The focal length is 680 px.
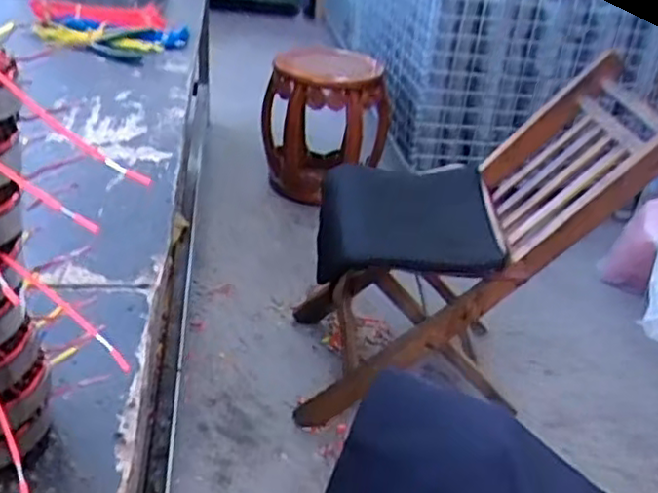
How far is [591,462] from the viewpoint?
3.971ft

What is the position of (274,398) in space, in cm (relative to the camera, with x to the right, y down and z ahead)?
(-10.2, 28.4, 128.2)

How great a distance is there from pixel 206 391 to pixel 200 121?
3.986 ft

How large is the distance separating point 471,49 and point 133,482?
1398 millimetres

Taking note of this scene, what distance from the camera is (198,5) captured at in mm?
1835

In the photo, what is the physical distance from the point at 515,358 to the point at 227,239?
0.767 metres

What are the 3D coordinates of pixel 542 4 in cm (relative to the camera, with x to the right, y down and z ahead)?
(53.5, -60.8, 170.2)

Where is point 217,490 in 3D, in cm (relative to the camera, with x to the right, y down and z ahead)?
(-17.7, 38.9, 109.3)

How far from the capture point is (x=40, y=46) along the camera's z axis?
3.869 feet

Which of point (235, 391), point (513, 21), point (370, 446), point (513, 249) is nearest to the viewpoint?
point (370, 446)

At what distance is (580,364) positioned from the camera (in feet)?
4.672

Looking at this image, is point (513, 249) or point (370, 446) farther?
point (513, 249)

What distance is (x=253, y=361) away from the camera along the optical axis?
135.4 centimetres

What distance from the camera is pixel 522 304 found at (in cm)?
153.0

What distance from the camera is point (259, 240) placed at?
68.69 inches

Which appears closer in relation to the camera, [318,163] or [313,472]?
[313,472]

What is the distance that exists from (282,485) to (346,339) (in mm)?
379

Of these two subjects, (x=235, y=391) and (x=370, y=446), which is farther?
(x=235, y=391)

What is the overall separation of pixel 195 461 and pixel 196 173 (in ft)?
2.823

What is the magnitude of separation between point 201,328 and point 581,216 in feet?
2.507

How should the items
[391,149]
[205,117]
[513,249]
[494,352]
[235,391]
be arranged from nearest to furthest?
[513,249], [235,391], [494,352], [391,149], [205,117]

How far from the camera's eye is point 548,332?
58.68 inches

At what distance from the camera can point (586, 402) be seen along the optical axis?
1.339 m
